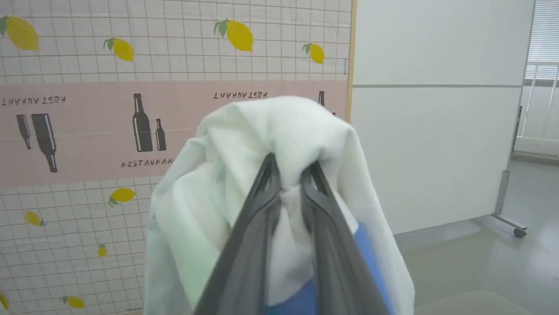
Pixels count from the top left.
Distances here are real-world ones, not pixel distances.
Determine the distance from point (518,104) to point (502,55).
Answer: 33.1 cm
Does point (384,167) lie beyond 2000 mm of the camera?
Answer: No
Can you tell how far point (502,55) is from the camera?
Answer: 118.6 cm
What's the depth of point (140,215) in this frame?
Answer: 82.7 cm
